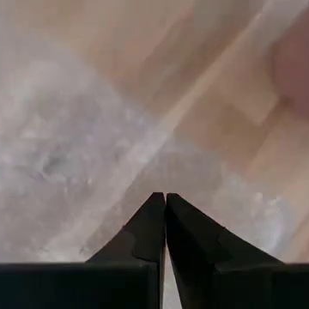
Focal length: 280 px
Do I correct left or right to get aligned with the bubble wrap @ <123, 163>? left
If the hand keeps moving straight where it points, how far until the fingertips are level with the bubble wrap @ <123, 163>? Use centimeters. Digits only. 7.5
